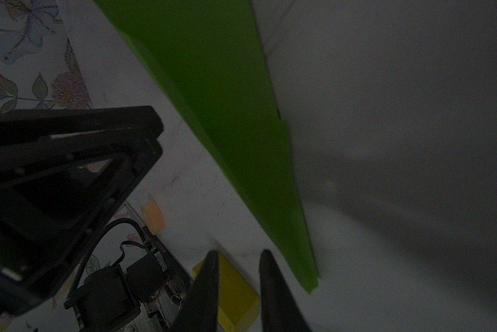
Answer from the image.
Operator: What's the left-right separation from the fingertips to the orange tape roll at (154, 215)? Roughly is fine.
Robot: 13 centimeters to the left
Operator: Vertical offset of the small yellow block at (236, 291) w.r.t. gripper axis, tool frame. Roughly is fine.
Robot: 11 centimeters down
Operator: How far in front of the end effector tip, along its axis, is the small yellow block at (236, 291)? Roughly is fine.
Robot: 5 centimeters
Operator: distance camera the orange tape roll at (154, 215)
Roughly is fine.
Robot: 35 centimeters
